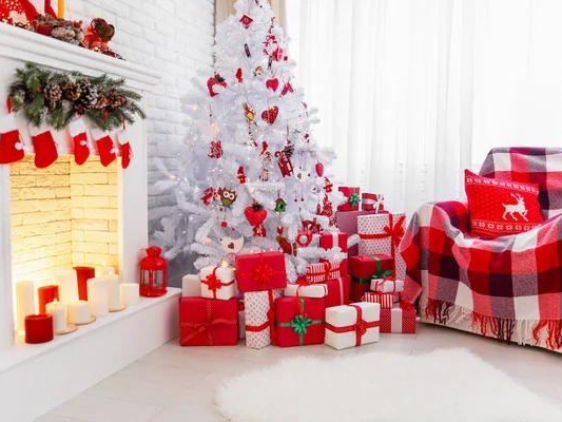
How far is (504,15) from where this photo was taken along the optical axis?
325 cm

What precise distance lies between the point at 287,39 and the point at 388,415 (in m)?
2.11

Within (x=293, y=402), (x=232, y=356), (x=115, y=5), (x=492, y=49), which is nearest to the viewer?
(x=293, y=402)

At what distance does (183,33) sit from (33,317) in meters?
2.38

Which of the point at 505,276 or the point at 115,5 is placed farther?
the point at 115,5

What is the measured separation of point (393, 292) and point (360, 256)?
10.6 inches

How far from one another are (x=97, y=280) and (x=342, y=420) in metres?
1.09

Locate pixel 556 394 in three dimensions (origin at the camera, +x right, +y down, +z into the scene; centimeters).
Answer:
(99, 66, 179)

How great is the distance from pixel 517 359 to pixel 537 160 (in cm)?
123

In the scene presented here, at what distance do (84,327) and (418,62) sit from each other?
2717 mm

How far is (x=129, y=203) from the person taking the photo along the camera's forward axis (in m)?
2.29

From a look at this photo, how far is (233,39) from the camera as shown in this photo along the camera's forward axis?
2.73 meters

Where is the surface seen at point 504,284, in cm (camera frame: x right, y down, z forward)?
(100, 33, 223)

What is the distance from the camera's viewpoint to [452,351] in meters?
2.12

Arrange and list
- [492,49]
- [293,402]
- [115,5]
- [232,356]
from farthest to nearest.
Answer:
[492,49] → [115,5] → [232,356] → [293,402]

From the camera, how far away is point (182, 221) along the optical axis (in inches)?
117

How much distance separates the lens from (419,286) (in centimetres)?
251

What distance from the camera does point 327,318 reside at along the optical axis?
2277mm

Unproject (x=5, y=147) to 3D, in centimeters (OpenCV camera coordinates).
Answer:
(-88, -20, 158)

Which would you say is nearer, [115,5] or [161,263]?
[161,263]

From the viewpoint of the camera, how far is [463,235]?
2433mm

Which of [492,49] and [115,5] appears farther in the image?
[492,49]

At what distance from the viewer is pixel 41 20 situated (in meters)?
1.79
